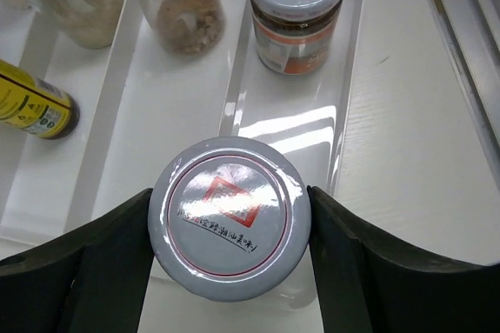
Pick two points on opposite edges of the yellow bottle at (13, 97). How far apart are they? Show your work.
Physical span ≈ 3.9 cm
Edges: (1, 122), (26, 72)
Span in the image = √((26 − 1)² + (122 − 72)²) = 56 px
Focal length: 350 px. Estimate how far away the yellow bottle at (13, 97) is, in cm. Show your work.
Distance = focal length × physical span ÷ span in the image = 350 × 3.9 ÷ 56 = 24.4 cm
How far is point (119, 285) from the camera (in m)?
0.099
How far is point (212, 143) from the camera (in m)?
0.129
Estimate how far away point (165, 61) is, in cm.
29.9
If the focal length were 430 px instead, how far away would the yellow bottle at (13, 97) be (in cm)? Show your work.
Distance = focal length × physical span ÷ span in the image = 430 × 3.9 ÷ 56 = 29.9 cm
